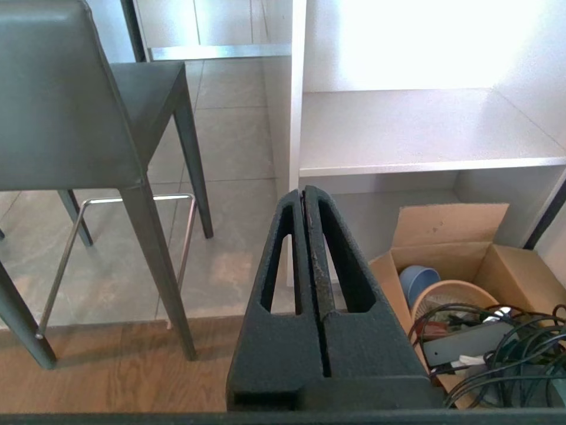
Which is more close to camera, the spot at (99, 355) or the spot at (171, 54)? spot at (99, 355)
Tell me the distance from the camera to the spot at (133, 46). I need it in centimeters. 214.7
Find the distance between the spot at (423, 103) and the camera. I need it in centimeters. 89.7
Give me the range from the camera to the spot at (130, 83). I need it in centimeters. 74.7
